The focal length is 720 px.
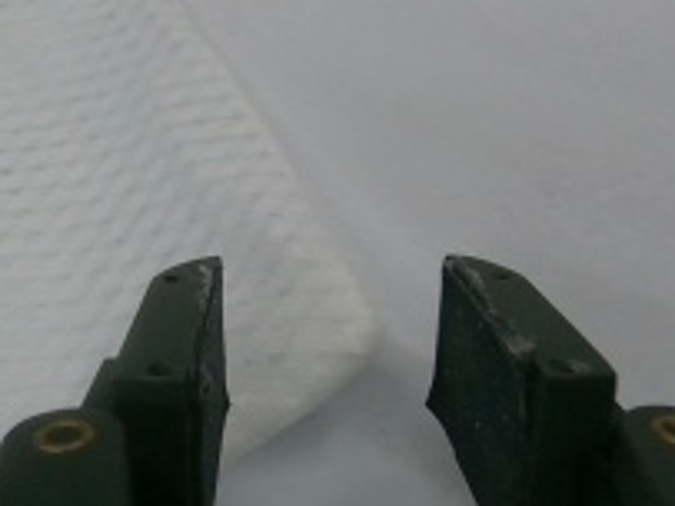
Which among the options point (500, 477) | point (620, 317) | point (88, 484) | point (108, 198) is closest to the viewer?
point (88, 484)

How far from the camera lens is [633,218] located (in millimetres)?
137

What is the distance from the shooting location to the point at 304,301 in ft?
0.45

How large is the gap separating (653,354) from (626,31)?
0.07 metres

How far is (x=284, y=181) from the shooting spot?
150mm

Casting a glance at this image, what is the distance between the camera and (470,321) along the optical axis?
91mm

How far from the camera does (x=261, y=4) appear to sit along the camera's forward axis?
0.18 metres

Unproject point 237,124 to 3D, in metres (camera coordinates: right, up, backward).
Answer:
(-0.022, 0.028, -0.159)

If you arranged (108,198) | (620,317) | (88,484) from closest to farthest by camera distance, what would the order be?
(88,484), (620,317), (108,198)

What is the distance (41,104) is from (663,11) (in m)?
0.14

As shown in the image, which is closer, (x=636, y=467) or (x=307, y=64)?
(x=636, y=467)

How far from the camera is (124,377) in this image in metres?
0.07

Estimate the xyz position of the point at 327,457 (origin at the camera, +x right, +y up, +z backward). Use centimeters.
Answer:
(-0.2, -3.5, -12.2)

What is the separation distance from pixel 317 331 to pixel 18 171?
0.08 meters

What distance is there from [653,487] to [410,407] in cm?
6.2

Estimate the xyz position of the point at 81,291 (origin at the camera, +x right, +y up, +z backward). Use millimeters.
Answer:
(-52, -8, -144)

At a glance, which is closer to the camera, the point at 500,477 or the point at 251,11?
the point at 500,477

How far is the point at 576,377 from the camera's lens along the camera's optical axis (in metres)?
0.07

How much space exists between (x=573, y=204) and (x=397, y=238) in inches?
1.32

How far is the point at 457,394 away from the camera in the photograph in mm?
95

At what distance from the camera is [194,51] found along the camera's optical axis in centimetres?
17.1

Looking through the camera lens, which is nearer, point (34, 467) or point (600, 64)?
point (34, 467)

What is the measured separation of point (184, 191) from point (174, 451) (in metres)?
0.09
